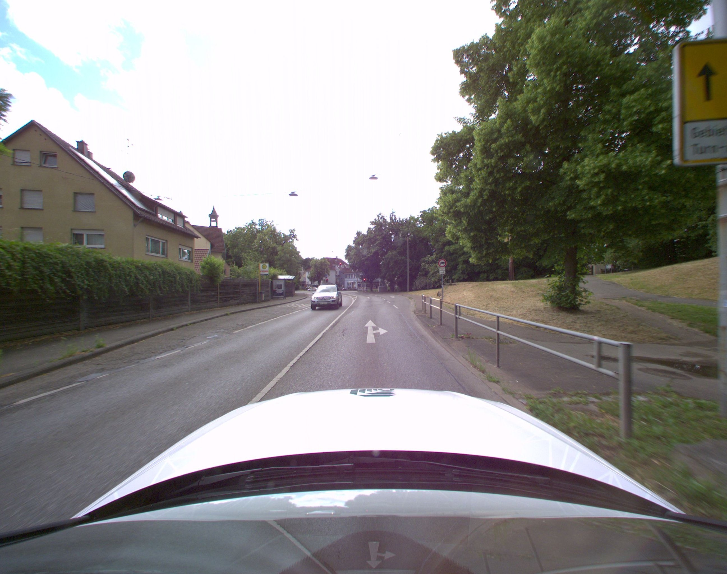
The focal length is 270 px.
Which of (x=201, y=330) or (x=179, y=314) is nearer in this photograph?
(x=201, y=330)

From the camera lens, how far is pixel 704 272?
51.6 feet

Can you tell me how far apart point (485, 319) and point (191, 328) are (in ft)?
37.2

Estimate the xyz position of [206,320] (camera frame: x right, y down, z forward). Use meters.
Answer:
(-7.32, 1.58, 12.24)

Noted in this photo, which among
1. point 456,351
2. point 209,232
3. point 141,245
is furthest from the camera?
point 209,232

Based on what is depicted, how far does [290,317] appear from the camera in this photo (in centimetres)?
1421

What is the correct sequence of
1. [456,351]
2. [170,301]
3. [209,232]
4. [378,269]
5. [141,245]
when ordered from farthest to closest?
[378,269] → [209,232] → [141,245] → [170,301] → [456,351]

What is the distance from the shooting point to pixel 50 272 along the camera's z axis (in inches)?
291

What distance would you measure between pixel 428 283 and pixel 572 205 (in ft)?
131

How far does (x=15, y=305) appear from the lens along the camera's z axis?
6801mm

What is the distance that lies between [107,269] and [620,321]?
1712 cm

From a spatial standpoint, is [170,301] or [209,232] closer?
[170,301]

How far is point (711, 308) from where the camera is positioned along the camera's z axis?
10355mm

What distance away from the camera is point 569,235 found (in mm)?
9888

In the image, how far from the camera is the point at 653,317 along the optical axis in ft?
30.9

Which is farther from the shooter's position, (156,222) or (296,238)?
(296,238)

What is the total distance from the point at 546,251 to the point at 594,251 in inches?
94.5

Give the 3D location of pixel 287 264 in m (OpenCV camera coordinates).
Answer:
(-12.43, -3.15, 41.53)

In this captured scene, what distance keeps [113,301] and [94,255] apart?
1.90m

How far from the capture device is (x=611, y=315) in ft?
32.0

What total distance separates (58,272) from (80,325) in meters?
1.94

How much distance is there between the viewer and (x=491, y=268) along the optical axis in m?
40.4

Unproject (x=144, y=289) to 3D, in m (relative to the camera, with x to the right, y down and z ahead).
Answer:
(-8.79, 0.14, 10.69)
